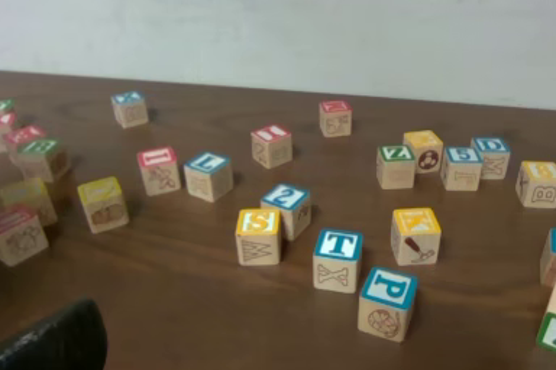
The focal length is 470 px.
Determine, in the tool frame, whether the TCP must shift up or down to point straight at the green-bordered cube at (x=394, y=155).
down
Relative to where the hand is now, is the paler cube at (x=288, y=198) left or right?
left
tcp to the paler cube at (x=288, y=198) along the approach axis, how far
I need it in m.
roughly 0.250 metres
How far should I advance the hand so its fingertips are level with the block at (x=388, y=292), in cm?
roughly 15.4 centimetres
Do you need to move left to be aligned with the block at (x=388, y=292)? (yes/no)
no
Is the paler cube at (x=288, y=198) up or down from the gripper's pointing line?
down
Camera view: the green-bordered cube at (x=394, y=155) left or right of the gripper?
right
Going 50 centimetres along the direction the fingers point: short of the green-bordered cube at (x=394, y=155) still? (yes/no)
no
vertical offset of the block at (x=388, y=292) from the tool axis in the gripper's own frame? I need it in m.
0.112 metres down
